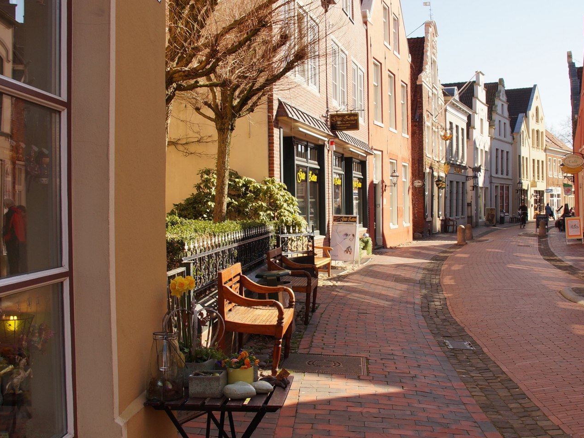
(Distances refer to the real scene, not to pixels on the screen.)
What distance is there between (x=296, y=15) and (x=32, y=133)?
6320mm

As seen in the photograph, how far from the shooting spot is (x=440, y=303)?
11.5 meters

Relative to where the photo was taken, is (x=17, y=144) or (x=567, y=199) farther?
(x=567, y=199)

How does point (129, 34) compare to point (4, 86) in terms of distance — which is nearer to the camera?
point (4, 86)

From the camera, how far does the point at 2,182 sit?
2.57 metres

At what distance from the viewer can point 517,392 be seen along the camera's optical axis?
19.7 ft

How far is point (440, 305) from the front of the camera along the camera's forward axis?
36.7ft

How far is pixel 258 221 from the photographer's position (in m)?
11.4

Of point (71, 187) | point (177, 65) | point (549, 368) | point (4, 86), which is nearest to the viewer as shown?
point (4, 86)

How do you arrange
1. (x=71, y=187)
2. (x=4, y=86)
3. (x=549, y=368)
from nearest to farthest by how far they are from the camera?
(x=4, y=86) → (x=71, y=187) → (x=549, y=368)

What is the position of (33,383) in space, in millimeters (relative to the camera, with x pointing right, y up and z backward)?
(-1066, -682, -2806)

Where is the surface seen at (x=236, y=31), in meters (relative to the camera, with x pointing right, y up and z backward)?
(-0.62, 2.12, -7.54)

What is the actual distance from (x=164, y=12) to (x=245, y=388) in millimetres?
2255

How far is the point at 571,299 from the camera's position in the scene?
35.0 ft

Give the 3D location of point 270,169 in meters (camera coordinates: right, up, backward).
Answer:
(-0.42, 0.96, -12.92)

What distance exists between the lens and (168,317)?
393 centimetres

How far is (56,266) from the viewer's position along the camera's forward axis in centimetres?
299

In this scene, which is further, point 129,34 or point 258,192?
point 258,192

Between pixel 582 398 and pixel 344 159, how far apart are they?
14.5 metres

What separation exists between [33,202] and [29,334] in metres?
0.54

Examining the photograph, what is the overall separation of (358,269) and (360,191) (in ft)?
19.2

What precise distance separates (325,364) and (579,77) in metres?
31.7

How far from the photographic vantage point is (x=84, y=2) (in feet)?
10.2
